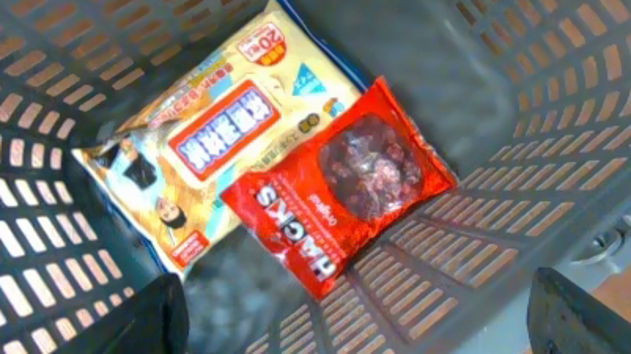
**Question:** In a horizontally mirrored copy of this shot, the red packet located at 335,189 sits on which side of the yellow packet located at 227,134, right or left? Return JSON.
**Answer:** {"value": "left"}

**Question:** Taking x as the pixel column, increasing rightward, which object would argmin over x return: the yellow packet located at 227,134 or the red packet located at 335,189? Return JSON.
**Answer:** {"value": "the yellow packet"}

